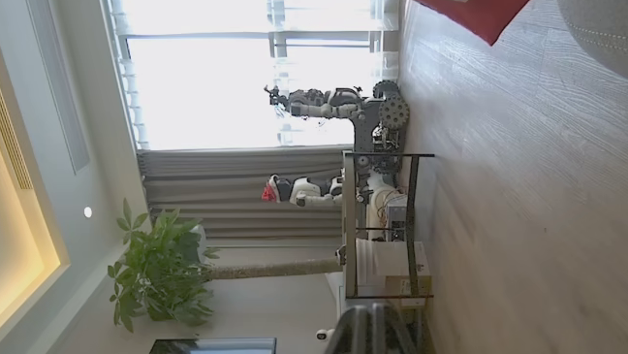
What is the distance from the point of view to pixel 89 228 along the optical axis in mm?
3836

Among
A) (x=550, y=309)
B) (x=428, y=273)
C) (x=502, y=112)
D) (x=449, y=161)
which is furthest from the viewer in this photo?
(x=428, y=273)

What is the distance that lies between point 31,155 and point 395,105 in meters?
2.380

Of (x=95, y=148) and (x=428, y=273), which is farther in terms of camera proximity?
(x=95, y=148)

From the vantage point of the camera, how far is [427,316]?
7.992 ft

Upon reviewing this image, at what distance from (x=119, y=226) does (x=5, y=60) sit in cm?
157.9

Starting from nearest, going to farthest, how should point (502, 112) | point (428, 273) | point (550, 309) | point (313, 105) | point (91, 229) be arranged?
point (550, 309) → point (502, 112) → point (428, 273) → point (313, 105) → point (91, 229)

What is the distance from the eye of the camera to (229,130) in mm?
4075

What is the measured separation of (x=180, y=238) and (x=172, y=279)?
1.082 ft

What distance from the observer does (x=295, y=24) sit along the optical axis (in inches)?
147.48

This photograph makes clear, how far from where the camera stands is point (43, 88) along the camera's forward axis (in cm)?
350.0

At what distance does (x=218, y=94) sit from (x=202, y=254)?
1.281 metres

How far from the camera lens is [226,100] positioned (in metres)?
4.009

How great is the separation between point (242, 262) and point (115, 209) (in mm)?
1164

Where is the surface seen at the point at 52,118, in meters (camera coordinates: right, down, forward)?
(-1.787, -0.384, 3.563)

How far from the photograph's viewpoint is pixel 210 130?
4.094 metres

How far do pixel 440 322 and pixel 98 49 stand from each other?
314.2cm

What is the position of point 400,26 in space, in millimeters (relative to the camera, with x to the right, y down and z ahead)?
(620, -1051, 3500)

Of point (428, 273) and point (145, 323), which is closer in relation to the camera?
point (428, 273)

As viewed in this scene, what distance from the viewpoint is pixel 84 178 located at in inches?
152.12

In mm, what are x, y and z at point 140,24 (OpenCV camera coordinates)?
(-1288, -1121, 3910)

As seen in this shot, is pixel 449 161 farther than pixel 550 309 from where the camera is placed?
Yes

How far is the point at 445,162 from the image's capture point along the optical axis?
2089mm
